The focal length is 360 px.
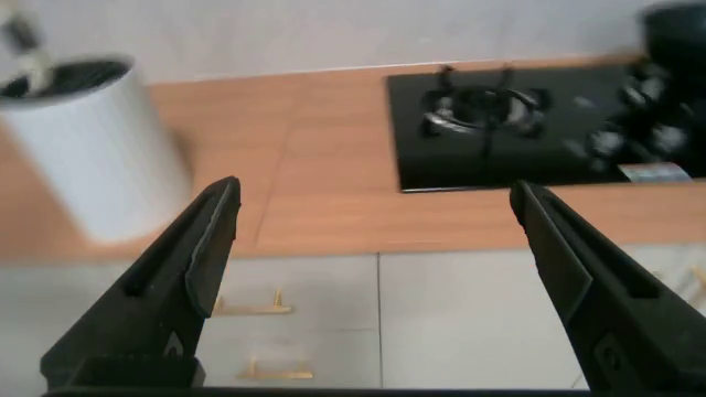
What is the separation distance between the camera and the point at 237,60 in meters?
0.920

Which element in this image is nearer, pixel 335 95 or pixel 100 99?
pixel 100 99

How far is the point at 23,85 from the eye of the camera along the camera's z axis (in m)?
0.404

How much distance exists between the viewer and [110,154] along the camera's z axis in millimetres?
419

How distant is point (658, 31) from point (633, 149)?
236mm

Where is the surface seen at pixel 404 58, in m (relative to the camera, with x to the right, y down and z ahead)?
(0.136, -0.348, 0.898)

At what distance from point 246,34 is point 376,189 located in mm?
606

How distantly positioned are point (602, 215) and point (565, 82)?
399 mm

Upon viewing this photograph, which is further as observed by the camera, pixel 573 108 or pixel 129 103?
pixel 573 108

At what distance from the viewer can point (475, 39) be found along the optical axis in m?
0.863

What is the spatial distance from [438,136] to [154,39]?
0.764m

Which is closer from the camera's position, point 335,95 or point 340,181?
point 340,181

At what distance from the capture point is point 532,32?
84.7 centimetres

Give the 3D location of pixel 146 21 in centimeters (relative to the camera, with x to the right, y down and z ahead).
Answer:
(-49.6, -42.9, 86.4)

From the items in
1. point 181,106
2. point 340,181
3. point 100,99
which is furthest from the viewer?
point 181,106

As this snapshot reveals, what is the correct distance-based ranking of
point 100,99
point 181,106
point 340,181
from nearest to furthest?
point 100,99 → point 340,181 → point 181,106

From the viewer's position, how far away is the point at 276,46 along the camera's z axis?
89.8 centimetres

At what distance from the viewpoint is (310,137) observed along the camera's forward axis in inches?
24.72

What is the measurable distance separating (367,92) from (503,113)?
27.1 cm

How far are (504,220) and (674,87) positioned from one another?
1.606 feet

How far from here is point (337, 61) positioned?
910 millimetres

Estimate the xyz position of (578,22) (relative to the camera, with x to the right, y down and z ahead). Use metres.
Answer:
(0.536, -0.410, 0.827)

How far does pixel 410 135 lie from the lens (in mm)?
616
